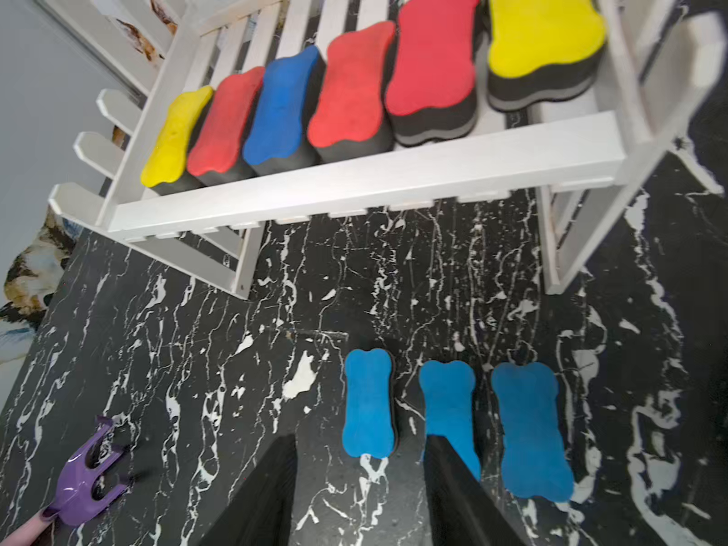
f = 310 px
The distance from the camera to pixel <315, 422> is 254 mm.
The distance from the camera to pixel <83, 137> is 193 mm.
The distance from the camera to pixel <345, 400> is 251 mm.
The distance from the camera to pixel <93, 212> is 196 mm.
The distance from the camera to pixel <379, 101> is 137 mm.
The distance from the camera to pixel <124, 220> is 197 mm.
